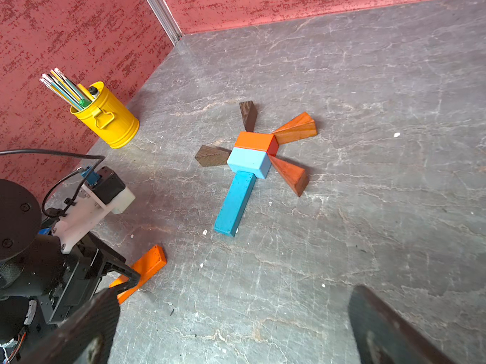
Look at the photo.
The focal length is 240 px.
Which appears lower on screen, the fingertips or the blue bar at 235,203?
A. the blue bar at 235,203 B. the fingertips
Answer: B. the fingertips
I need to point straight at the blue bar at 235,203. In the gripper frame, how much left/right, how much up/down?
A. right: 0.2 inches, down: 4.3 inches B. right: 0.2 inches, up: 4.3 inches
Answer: A. right: 0.2 inches, down: 4.3 inches
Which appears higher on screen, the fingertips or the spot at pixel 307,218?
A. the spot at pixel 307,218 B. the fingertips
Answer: A. the spot at pixel 307,218
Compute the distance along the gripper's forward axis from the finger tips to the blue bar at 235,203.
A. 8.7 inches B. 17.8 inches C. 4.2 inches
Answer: A. 8.7 inches
